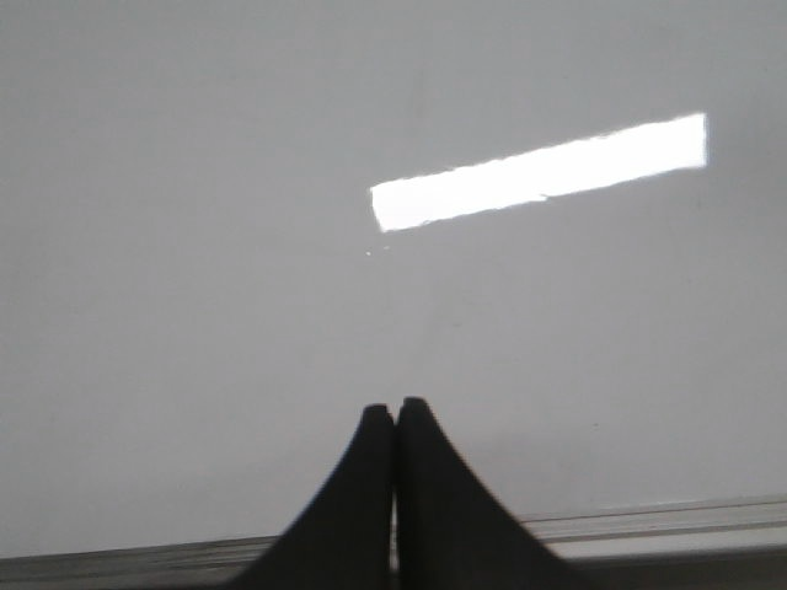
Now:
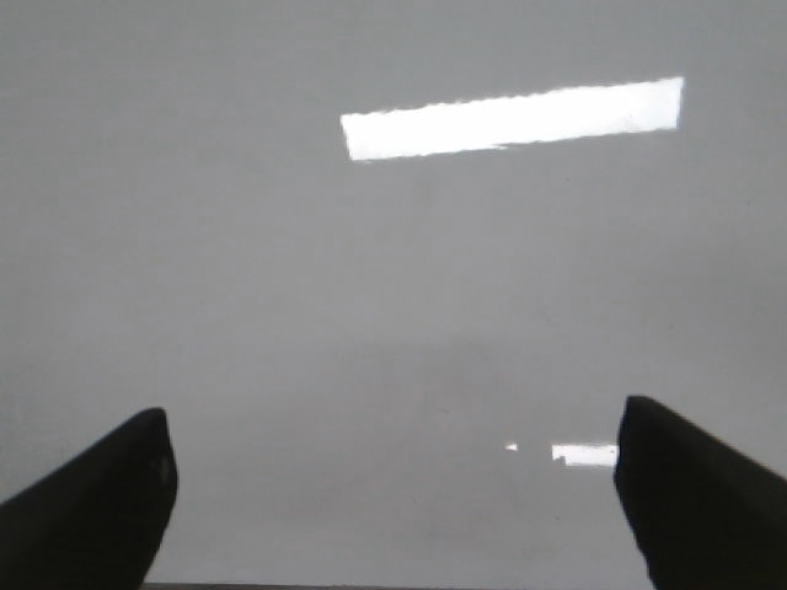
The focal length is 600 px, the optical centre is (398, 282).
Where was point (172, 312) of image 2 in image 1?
[163, 263]
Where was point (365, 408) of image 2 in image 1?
[367, 333]
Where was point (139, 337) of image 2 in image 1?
[130, 291]
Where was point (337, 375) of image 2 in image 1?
[335, 303]
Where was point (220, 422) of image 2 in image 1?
[214, 367]
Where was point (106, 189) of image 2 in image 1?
[99, 156]
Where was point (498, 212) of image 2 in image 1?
[493, 117]
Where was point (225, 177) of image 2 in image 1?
[214, 127]
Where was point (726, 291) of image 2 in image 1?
[754, 159]
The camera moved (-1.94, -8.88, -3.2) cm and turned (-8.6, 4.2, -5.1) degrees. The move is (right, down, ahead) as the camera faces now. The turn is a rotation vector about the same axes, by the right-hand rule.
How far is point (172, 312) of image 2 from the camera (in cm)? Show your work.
In image 1: (163, 263)
Lens distortion: small
Corrected for the turn = (163, 263) rotated by (8.6, -4.2, 5.1) degrees = (112, 146)
Disparity in y = 146 - 312 = -166 px
Pixels from centre = 146 - 282 = -136 px
Depth = (focal length * move down - pixels from centre * move ahead) / disparity = (600 * (-8.88) - (-136) * (-3.2)) / (-166) = (-5328 - 435.2) / (-166) = -5763.2 / (-166) = 34.7 cm
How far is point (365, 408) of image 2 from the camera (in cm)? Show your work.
In image 1: (367, 333)
Lens distortion: small
Corrected for the turn = (367, 333) rotated by (8.6, -4.2, 5.1) degrees = (322, 238)
Disparity in y = 238 - 408 = -170 px
Pixels from centre = 238 - 282 = -44 px
Depth = (focal length * move down - pixels from centre * move ahead) / disparity = (600 * (-8.88) - (-44) * (-3.2)) / (-170) = (-5328 - 140.8) / (-170) = -5468.8 / (-170) = 32.2 cm
